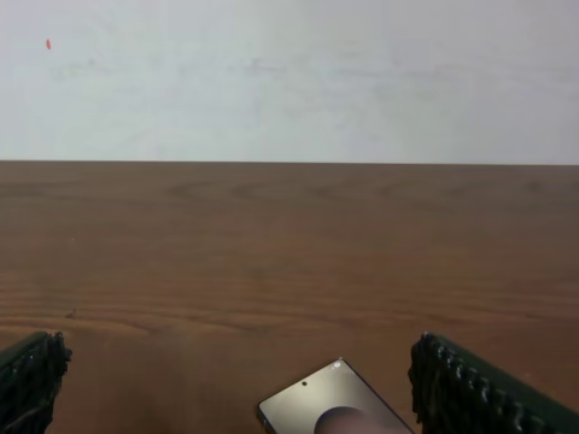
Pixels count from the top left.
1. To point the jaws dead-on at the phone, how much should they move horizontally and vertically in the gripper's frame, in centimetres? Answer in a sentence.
Getting the TCP in line with the phone takes 6 centimetres to the right and 15 centimetres down.
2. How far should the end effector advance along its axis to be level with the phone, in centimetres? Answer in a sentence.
Along the tool axis, the phone sits beyond the tool tip by 11 centimetres.
